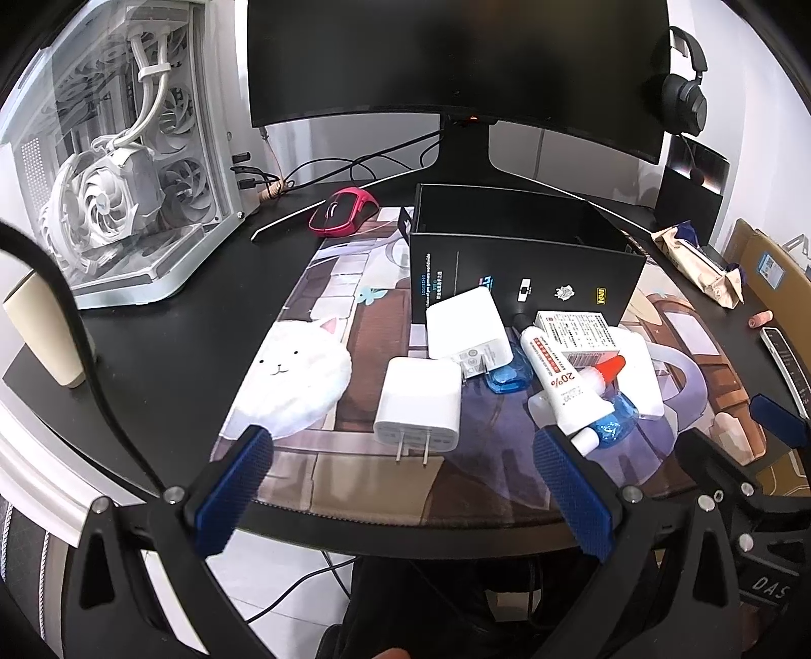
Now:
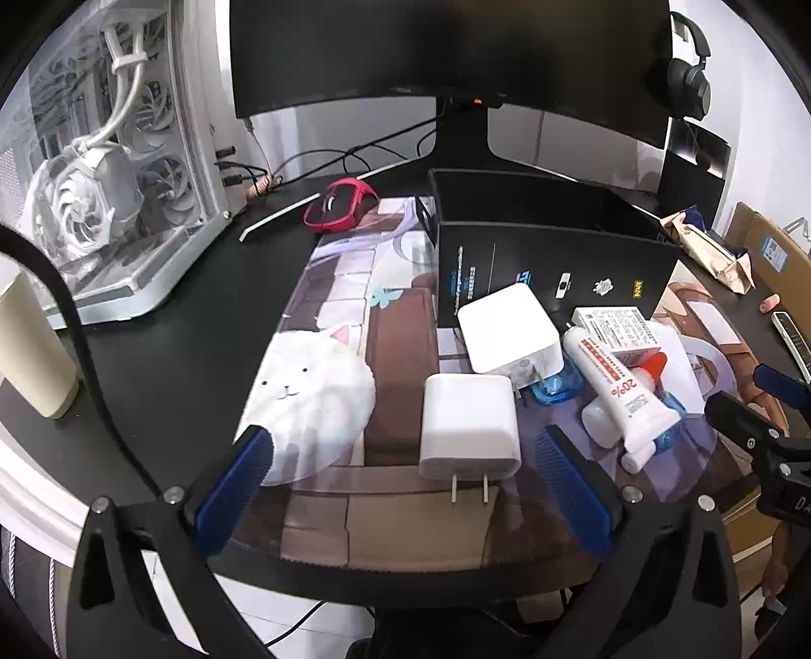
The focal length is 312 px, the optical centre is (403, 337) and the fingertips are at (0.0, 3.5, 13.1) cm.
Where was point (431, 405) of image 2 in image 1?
[388, 381]
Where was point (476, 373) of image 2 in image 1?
[430, 359]
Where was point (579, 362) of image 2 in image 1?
[530, 357]
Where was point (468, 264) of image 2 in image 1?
[435, 269]
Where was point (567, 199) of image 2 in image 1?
[546, 212]
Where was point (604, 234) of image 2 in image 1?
[566, 245]
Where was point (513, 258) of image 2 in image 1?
[479, 264]
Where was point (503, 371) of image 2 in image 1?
[454, 358]
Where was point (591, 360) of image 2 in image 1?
[538, 355]
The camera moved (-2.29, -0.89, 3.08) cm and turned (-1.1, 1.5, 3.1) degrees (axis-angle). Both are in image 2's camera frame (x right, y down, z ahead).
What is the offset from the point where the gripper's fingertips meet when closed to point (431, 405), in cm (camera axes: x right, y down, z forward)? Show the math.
Match in image 1: (388, 381)
Lens distortion: small
Corrected for the turn = (388, 381) rotated by (1.1, -1.5, -3.1) degrees = (382, 376)
Shift in x = 382 − 431 = -49 px
Pixels from centre = 382 − 403 = -21 px
Depth = (focal length × move right − pixels from centre × move ahead) / shift = (312 × (-2.29) − (-21) × 3.08) / (-49) = (-714.48 − (-64.68)) / (-49) = -649.8 / (-49) = 13.3 cm
Right of the camera = (x − centre x) × depth / focal length = (431 − 403) × 13.3 / 312 = 1.2 cm
Down from the camera = (y − centre y) × depth / focal length = (405 − 337) × 13.3 / 312 = 2.9 cm
Offset = (right, down, depth) − fingertips = (1.2, 2.9, 13.3) − (0.0, 3.5, 13.1) = (1.2, -0.6, 0.2) cm
Between the fingers? yes
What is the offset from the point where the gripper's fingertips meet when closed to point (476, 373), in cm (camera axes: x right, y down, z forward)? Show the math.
Match in image 1: (430, 359)
Lens distortion: small
Corrected for the turn = (430, 359) rotated by (1.1, -1.5, -3.1) degrees = (423, 352)
Shift in x = 423 − 476 = -53 px
Pixels from centre = 423 − 403 = 20 px
Depth = (focal length × move right − pixels from centre × move ahead) / shift = (312 × (-2.29) − 20 × 3.08) / (-53) = (-714.48 − 61.6) / (-53) = -776.08 / (-53) = 14.6 cm
Right of the camera = (x − centre x) × depth / focal length = (476 − 403) × 14.6 / 312 = 3.4 cm
Down from the camera = (y − centre y) × depth / focal length = (373 − 337) × 14.6 / 312 = 1.7 cm
Offset = (right, down, depth) − fingertips = (3.4, 1.7, 14.6) − (0.0, 3.5, 13.1) = (3.4, -1.8, 1.5) cm
Between the fingers? no
